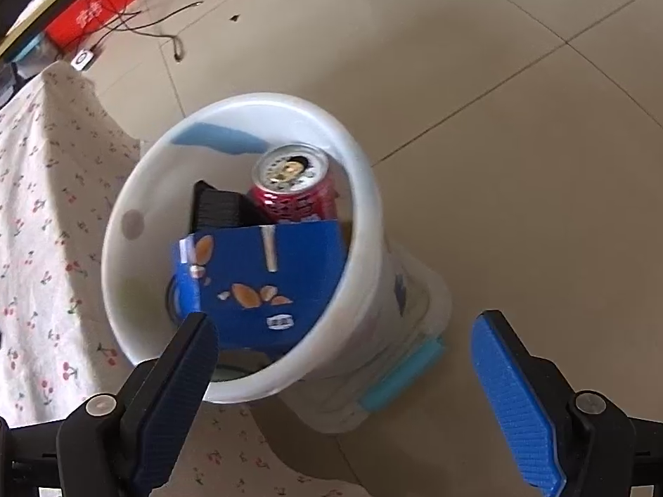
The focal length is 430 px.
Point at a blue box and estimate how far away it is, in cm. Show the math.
Pixel: (264, 280)
Edges: (255, 226), (264, 352)
Size in the image = √((264 - 255)² + (352 - 226)²) = 126 px
Physical size ≈ 7.4 cm
Depth = focal length · physical size / size in the image = 430 · 7.4 / 126 = 25.3 cm
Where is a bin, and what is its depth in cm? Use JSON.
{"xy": [117, 245], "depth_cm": 26.1}
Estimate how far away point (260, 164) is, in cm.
28.3
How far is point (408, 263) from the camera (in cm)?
37.8
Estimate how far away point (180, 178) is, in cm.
29.9
